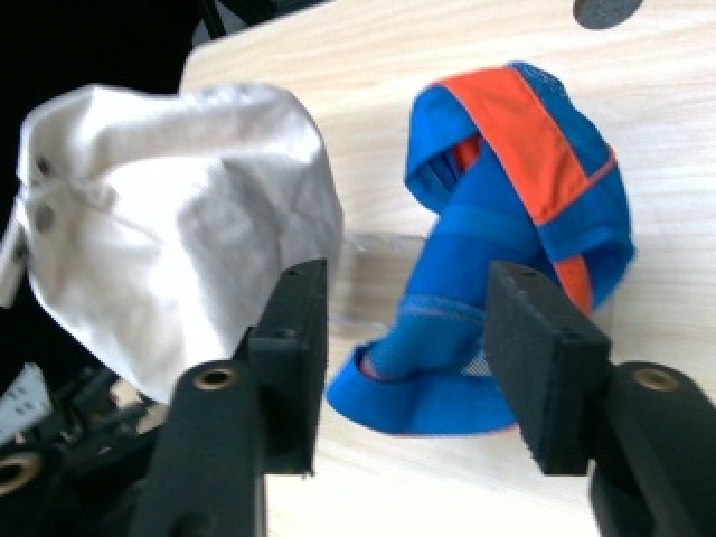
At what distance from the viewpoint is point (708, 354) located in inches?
11.14

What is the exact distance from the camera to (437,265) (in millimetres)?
204

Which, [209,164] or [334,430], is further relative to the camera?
[334,430]

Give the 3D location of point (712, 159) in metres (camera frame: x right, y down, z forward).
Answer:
(0.224, -0.068, 0.301)

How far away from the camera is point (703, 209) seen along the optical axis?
298 mm

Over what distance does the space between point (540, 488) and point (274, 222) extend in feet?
0.809

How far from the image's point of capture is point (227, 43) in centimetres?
64.2

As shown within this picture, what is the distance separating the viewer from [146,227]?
25.2 cm

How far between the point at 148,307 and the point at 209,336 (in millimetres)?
39

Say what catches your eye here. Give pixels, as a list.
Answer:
- blue-and-orange garment (520, 211)

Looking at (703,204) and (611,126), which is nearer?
(703,204)

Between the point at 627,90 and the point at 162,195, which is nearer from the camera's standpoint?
the point at 162,195

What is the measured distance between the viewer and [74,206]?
248mm

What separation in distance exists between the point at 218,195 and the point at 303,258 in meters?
0.072

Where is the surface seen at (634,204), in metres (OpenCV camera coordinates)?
(0.185, -0.043, 0.322)

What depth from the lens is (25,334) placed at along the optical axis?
1135mm

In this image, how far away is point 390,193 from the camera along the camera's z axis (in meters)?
0.439

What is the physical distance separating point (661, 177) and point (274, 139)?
251 millimetres
